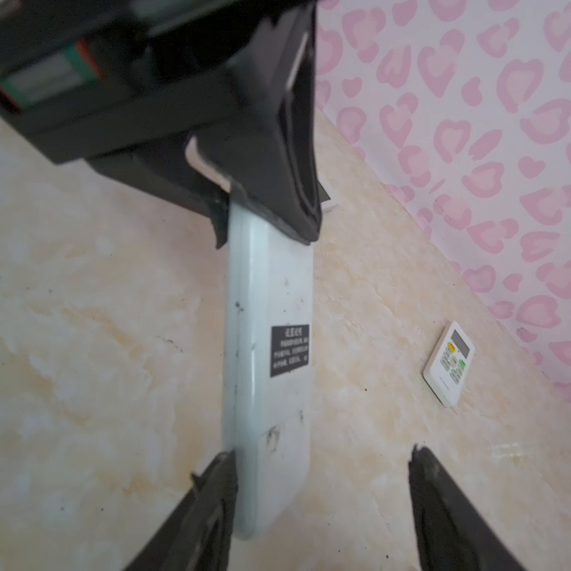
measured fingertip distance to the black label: 2 in.
